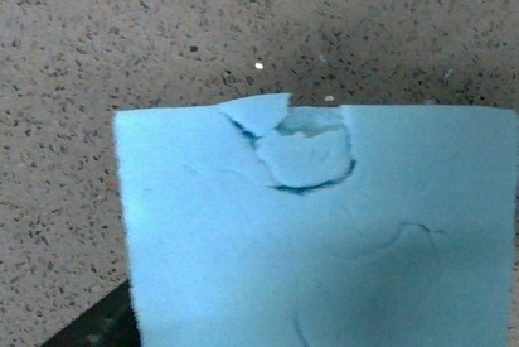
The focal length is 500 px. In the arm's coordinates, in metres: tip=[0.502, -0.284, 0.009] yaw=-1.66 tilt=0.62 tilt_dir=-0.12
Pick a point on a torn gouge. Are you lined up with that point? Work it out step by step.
Torn gouge: pixel (304, 149)
Going straight down, the gripper lands at: (377, 279)
Offset right in the picture: about -0.016 m
Offset up in the picture: about 0.021 m
Picture right, in the arm's axes = (cos(yaw), sin(yaw)) = (cos(-1.66), sin(-1.66)) = (-0.089, -0.996)
Picture up, in the arm's axes = (-sin(yaw), cos(yaw)) = (0.996, -0.089)
Move = offset right * picture right + offset up * picture up = -0.016 * (-0.089, -0.996) + 0.021 * (0.996, -0.089) = (0.022, 0.014) m
Target = tip + move = (0.502, -0.284) + (0.022, 0.014) = (0.524, -0.270) m
Distance to move = sqrt(0.022^2 + 0.014^2) = 0.026 m
Lined up (within 0.02 m)? 0.026 >= 0.02, so no
